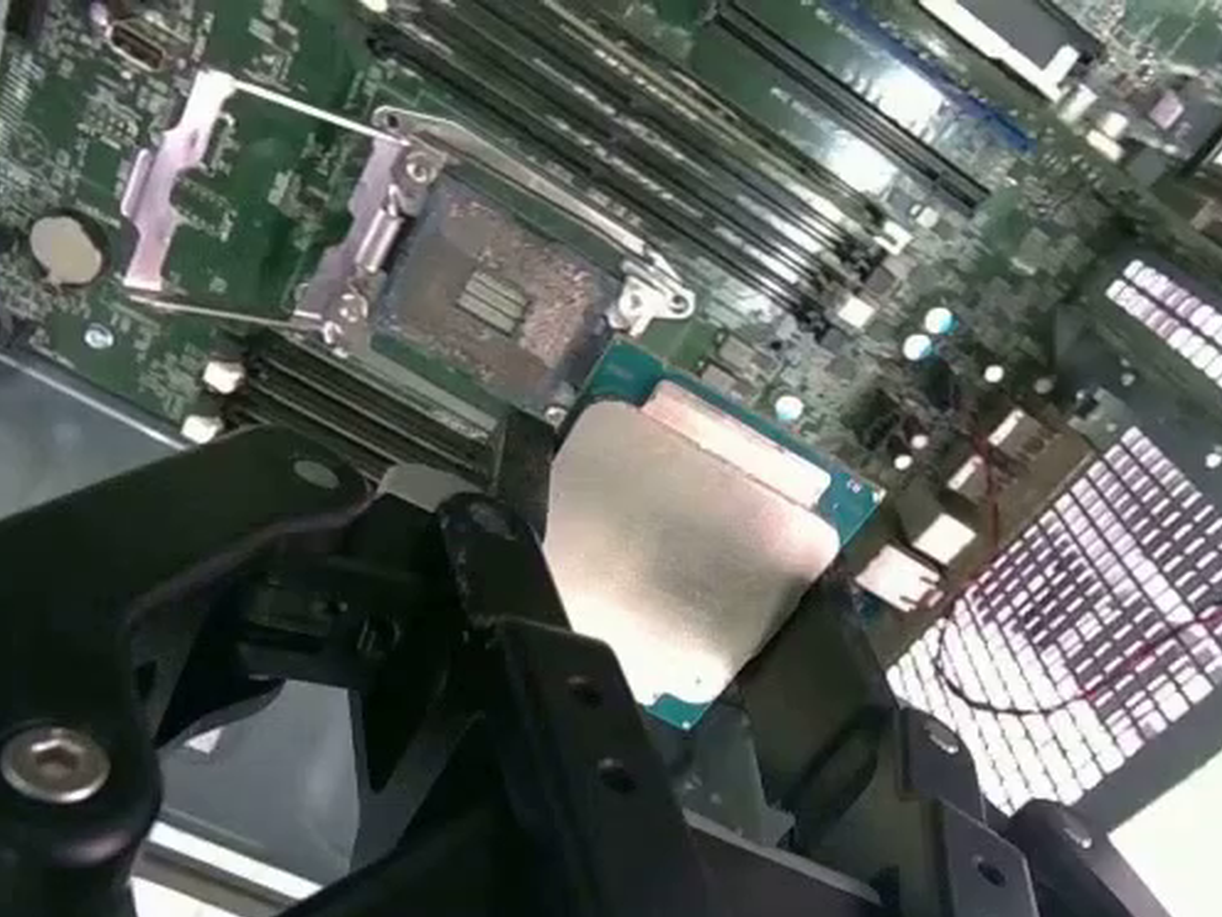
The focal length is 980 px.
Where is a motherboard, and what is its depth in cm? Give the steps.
Location: (375, 223)
Opposite edges: (1, 244), (1117, 244)
Size in pixels = 1117 - 1 = 1116 px
Real size ≈ 32.4 cm
Distance = focal length * real size / size in pixels = 980 * 32.4 / 1116 = 28.5 cm
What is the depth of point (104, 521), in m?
0.08
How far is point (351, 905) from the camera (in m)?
0.07
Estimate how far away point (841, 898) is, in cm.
9.0
